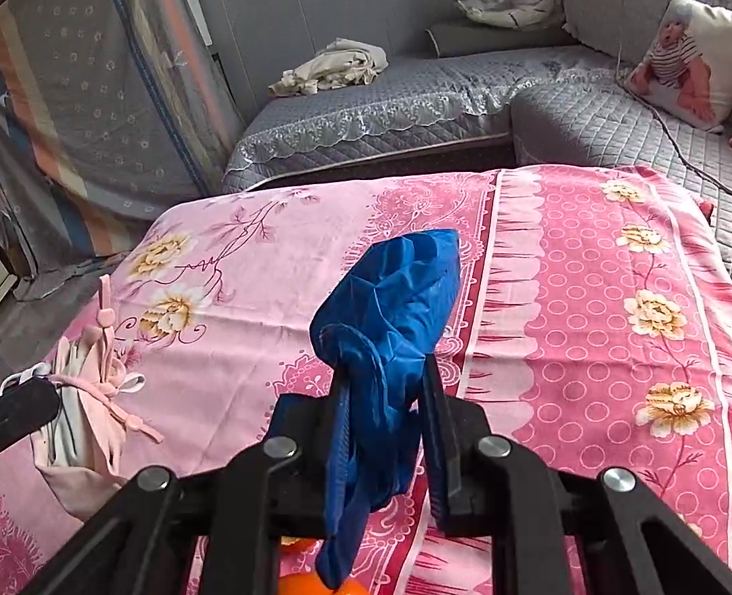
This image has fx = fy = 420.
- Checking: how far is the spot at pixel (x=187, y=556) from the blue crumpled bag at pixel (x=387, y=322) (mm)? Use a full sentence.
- A straight line from the spot at pixel (x=187, y=556) to the blue crumpled bag at pixel (x=387, y=322) would be 81 mm long.
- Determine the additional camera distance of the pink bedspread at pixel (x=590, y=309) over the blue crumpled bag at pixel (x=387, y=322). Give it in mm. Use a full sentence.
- The pink bedspread at pixel (x=590, y=309) is farther from the camera than the blue crumpled bag at pixel (x=387, y=322) by 151 mm.
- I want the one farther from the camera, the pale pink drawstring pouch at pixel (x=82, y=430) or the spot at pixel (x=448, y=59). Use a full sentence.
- For the pale pink drawstring pouch at pixel (x=82, y=430) versus the spot at pixel (x=448, y=59), the deeper object is the spot at pixel (x=448, y=59).
